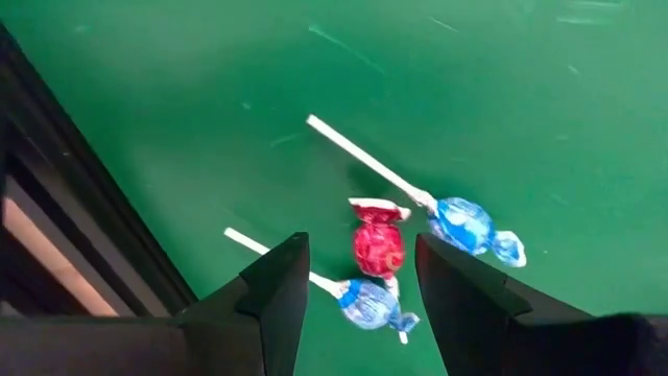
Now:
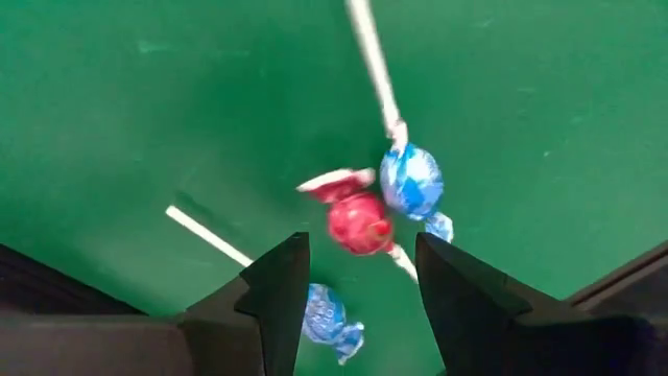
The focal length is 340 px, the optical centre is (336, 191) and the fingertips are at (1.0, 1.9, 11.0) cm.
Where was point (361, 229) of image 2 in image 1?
[381, 254]
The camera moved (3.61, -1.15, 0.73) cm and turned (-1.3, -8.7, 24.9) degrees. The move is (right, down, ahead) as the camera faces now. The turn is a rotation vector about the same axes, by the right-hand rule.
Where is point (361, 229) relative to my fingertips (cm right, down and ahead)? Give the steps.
Same point in image 1: (381, 254)
Lens distortion: small
Without the rotation = (381, 254) rotated by (1.3, 8.7, -24.9) degrees = (455, 212)
Shift in x = 455 - 361 = 94 px
Pixels from centre = 455 - 336 = 119 px
Depth = (focal length * move right - pixels from centre * move ahead) / shift = (340 * 3.61 - 119 * 0.73) / 94 = (1227.4 - 86.87) / 94 = 1140.53 / 94 = 12.1 cm
Right of the camera = (x - centre x) * depth / focal length = (361 - 336) * 12.1 / 340 = 0.9 cm
Down from the camera = (y - centre y) * depth / focal length = (229 - 191) * 12.1 / 340 = 1.4 cm
Offset = (right, down, depth) - fingertips = (0.9, 1.4, 12.1) - (1.0, 1.9, 11.0) = (-0.1, -0.5, 1.1) cm
Would the fingertips close on that exact spot? maybe
